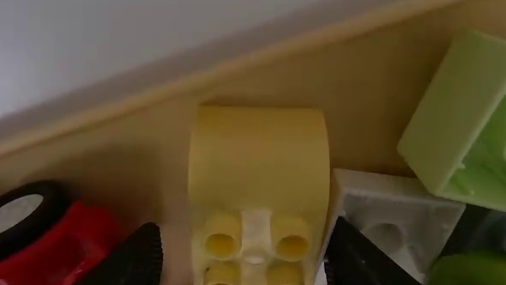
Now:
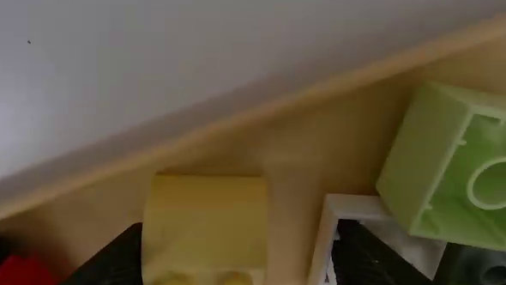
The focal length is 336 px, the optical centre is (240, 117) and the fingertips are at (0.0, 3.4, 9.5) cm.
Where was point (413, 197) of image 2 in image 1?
[444, 155]
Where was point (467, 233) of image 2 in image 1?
[497, 197]
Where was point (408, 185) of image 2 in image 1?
[438, 144]
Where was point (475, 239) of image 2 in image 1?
[505, 205]
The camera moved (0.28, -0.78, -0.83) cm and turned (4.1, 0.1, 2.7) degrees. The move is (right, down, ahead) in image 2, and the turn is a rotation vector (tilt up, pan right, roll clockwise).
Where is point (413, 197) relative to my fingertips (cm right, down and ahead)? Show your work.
Match in image 1: (444, 155)
Lens distortion: small
Without the rotation = (444, 155) rotated by (-4.1, -0.1, -2.7) degrees = (447, 170)
Parallax in x = 447 - 413 = 34 px
Pixels from centre = 447 - 240 = 207 px
Depth = (focal length · move right - pixels from centre · move ahead) / parallax = (336 · 0.28 - 207 · (-0.83)) / 34 = (94.08 - (-171.81)) / 34 = 265.89 / 34 = 7.8 cm
Right of the camera = (x - centre x) · depth / focal length = (413 - 240) · 7.8 / 336 = 4.0 cm
Down from the camera = (y - centre y) · depth / focal length = (197 - 117) · 7.8 / 336 = 1.9 cm
Offset = (right, down, depth) - fingertips = (4.0, 1.9, 7.8) - (0.0, 3.4, 9.5) = (4.0, -1.5, -1.7) cm
If I closed now, would that point be between the fingertips? no
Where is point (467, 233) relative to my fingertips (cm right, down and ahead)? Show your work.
Match in image 1: (497, 197)
Lens distortion: small
Without the rotation = (497, 197) rotated by (-4.1, -0.1, -2.7) degrees = (505, 210)
Parallax in x = 505 - 467 = 38 px
Pixels from centre = 505 - 240 = 265 px
Depth = (focal length · move right - pixels from centre · move ahead) / parallax = (336 · 0.28 - 265 · (-0.83)) / 38 = (94.08 - (-219.95)) / 38 = 314.03 / 38 = 8.3 cm
Right of the camera = (x - centre x) · depth / focal length = (467 - 240) · 8.3 / 336 = 5.6 cm
Down from the camera = (y - centre y) · depth / focal length = (233 - 117) · 8.3 / 336 = 2.9 cm
Offset = (right, down, depth) - fingertips = (5.6, 2.9, 8.3) - (0.0, 3.4, 9.5) = (5.6, -0.5, -1.2) cm
If I closed now, would that point be between the fingertips? no
